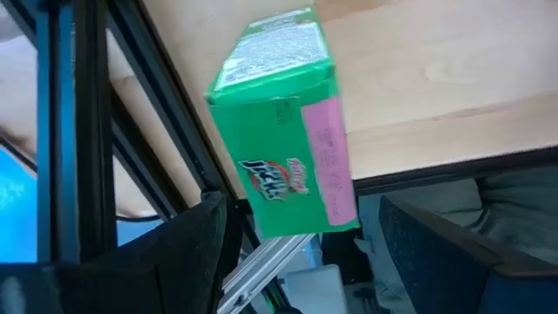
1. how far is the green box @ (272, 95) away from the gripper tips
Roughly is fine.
2 in.
